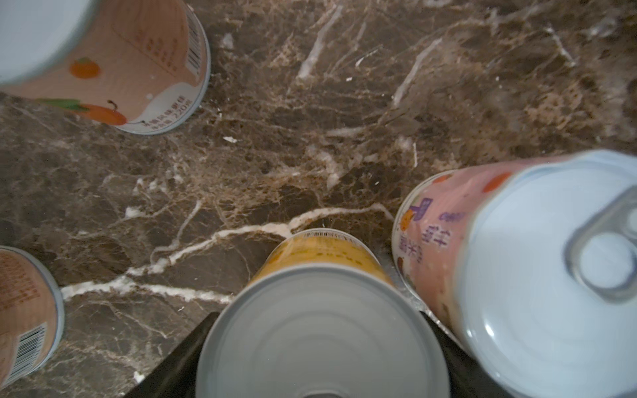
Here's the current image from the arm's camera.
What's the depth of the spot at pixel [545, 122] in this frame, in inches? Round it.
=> I'd estimate 5 inches.
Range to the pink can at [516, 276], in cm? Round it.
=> The pink can at [516, 276] sits about 6 centimetres away.
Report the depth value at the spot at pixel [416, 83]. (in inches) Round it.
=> That's 5 inches.
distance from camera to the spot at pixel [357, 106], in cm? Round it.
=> I'd say 12 centimetres.
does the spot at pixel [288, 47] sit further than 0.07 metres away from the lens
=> yes
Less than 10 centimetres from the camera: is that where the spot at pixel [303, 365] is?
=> yes
